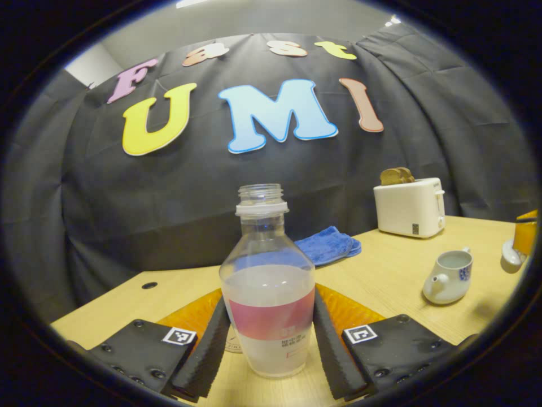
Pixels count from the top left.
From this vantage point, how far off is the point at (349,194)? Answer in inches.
21.6 in

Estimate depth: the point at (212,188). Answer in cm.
53.5 cm

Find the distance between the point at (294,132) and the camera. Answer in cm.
53.4 cm

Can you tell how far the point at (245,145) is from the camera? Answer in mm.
531 mm

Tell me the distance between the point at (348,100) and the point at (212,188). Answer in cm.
62.2 cm

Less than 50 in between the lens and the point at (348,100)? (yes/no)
yes

